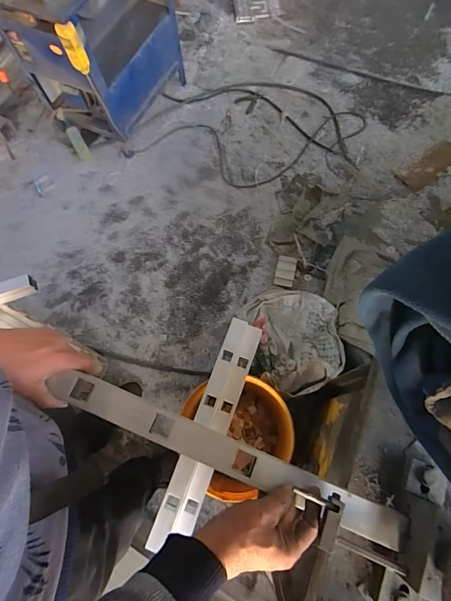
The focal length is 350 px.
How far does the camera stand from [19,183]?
1.521 meters

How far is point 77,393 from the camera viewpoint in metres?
0.453

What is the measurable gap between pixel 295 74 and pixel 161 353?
1.422 metres

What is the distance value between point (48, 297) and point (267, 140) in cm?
112.9

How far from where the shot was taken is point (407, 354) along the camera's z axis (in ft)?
0.894

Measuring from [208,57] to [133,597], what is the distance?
1.980 m

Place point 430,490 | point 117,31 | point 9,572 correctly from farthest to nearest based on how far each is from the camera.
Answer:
point 117,31, point 430,490, point 9,572

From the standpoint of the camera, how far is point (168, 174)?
5.017ft

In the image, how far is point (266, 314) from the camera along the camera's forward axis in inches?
41.44

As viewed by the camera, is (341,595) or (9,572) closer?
(9,572)

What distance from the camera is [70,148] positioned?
1.568 meters

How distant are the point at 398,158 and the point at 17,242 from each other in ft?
5.309

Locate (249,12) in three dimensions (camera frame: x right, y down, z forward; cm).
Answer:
(12.3, -145.0, 175.5)

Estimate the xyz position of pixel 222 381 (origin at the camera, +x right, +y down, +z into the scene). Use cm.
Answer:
(-0.6, 19.5, 83.9)

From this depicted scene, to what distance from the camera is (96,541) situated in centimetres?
50.0

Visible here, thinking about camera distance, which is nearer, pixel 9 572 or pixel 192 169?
pixel 9 572

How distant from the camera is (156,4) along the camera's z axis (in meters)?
1.343

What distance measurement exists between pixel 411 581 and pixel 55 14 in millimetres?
1417

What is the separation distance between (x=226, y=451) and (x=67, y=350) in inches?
9.64

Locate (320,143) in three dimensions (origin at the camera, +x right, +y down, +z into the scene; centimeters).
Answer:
(41.5, -68.3, 151.8)

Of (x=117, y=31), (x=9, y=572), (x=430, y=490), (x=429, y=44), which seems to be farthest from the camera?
(x=429, y=44)

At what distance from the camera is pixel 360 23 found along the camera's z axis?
5.517 ft
